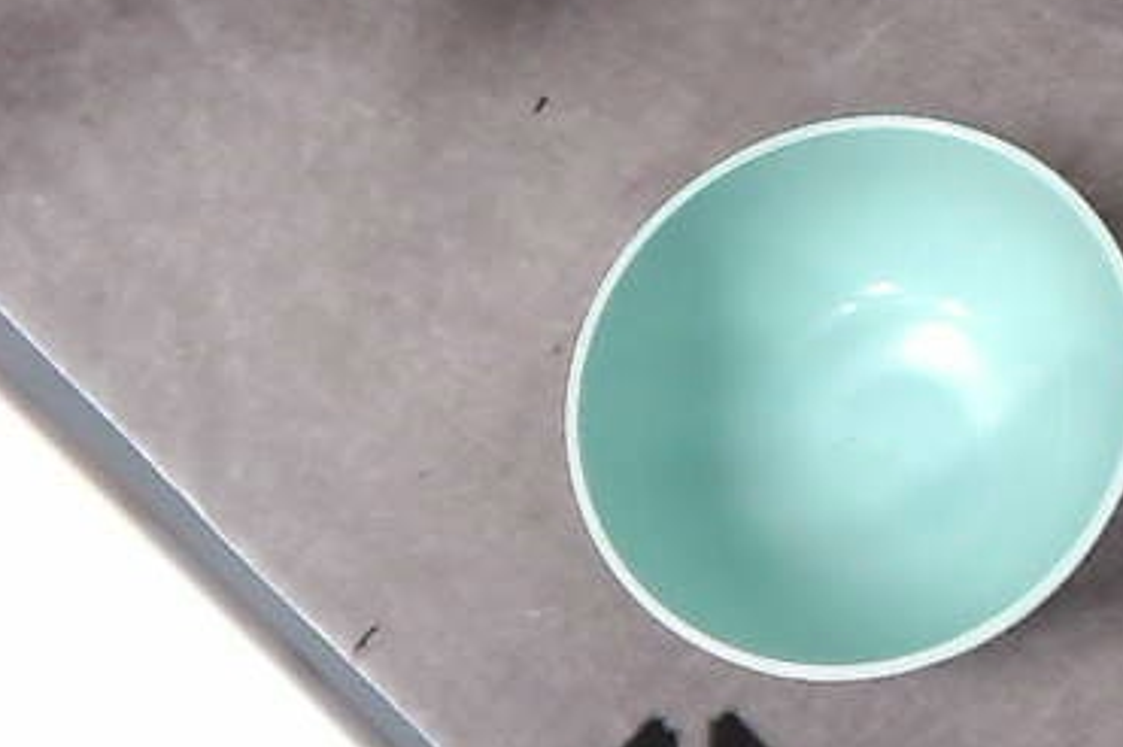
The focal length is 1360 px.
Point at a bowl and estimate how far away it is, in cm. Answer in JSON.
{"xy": [860, 396], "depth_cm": 33.0}
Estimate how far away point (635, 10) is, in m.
0.392
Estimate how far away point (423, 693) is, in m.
0.352
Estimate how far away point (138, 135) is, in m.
0.447
